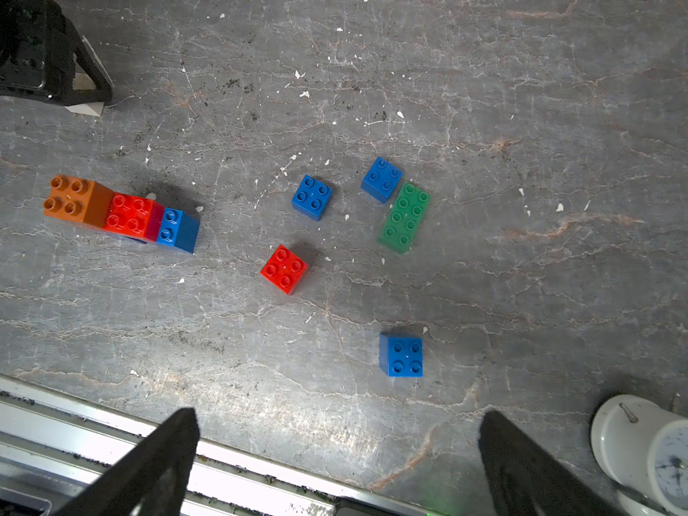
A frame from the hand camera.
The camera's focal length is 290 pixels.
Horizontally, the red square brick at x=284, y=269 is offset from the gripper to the left.
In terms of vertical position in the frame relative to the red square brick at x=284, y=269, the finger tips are further down.
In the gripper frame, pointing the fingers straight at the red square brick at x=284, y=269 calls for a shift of 5.5 cm to the left and 3.9 cm down.
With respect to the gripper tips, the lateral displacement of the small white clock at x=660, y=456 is 27.5 cm to the right.
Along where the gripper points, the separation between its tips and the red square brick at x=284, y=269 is 16.9 cm.
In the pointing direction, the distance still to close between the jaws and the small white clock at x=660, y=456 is 9.3 cm.
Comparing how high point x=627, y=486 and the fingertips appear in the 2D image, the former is lower.
